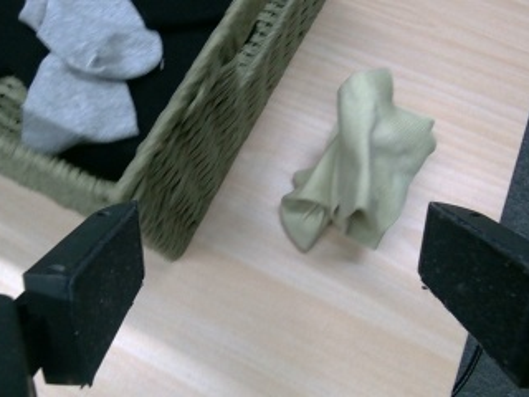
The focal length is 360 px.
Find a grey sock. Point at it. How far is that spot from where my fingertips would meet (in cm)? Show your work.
Where the fingertips would meet: at (277, 226), depth ~ 11.2 cm
Grey sock: at (93, 30), depth ~ 26.0 cm
Ahead = object depth - fingertip depth = 26.0 - 11.2 = 14.8 cm
Right of the fingertips ~ -12.2 cm
Down from the fingertips ~ -13.1 cm
Distance = sqrt(ahead**2 + right**2 + down**2) = sqrt(14.8**2 + (-12.2)**2 + (-13.1)**2) = 23.2 cm
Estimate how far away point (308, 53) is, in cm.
28.3
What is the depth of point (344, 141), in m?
0.214
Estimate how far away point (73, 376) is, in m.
0.067
